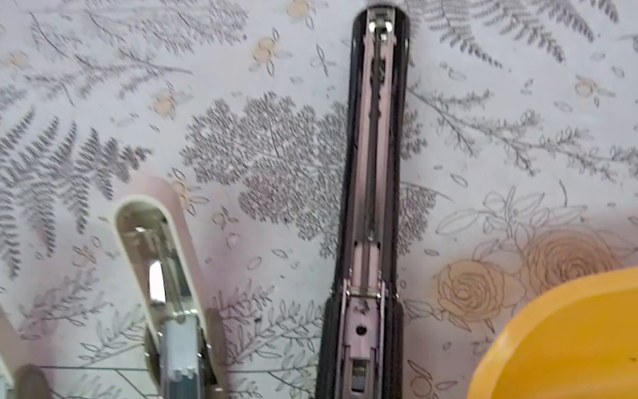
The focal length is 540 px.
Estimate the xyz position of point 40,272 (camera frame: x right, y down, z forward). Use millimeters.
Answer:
(-135, 33, 247)

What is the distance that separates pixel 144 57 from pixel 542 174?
221 millimetres

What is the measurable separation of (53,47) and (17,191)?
98 mm

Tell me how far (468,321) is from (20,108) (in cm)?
26.4

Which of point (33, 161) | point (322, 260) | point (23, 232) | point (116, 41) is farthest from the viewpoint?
point (116, 41)

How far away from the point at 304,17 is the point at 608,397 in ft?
0.76

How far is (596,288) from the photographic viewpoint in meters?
0.15

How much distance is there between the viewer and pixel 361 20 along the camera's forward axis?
0.882ft

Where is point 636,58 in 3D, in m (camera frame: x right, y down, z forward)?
(0.152, -0.062, 0.280)

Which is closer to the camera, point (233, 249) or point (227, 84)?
point (233, 249)

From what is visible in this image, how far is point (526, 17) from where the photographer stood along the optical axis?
0.30 m

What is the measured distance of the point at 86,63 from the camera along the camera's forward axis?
1.032 feet

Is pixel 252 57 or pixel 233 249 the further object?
pixel 252 57

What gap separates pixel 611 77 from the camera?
0.28 meters

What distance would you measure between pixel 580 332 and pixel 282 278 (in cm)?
11.6

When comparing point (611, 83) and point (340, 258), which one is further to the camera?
point (611, 83)

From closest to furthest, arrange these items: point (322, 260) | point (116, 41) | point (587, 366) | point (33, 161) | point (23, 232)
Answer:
point (587, 366) → point (322, 260) → point (23, 232) → point (33, 161) → point (116, 41)

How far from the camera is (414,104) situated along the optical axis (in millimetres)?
278

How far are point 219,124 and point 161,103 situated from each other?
0.124ft

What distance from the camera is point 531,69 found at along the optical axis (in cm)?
28.3

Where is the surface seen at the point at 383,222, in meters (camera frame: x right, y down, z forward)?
(0.024, 0.009, 0.213)

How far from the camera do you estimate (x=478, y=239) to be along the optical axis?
237mm

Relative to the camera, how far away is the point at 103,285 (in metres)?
0.24
